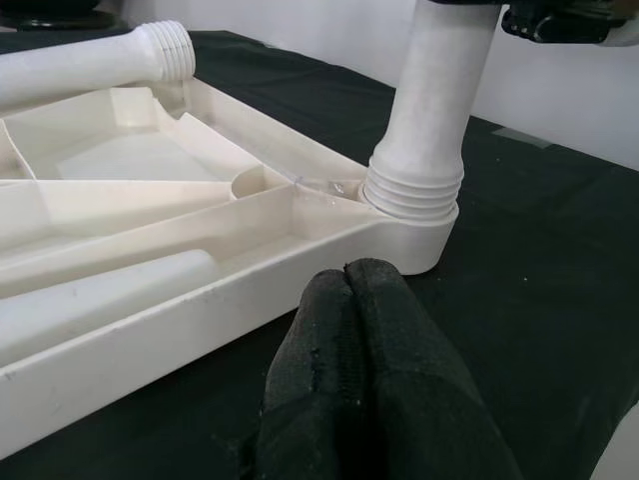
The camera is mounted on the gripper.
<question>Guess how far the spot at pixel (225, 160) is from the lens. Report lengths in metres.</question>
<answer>0.296</answer>
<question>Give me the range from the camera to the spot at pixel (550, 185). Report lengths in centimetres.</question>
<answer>37.3</answer>
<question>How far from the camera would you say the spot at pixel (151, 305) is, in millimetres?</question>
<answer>167</answer>
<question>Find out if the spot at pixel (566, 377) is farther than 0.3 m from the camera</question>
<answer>nope</answer>
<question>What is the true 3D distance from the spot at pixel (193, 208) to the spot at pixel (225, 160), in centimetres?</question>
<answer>7.4</answer>
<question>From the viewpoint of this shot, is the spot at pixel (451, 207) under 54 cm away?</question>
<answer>yep</answer>
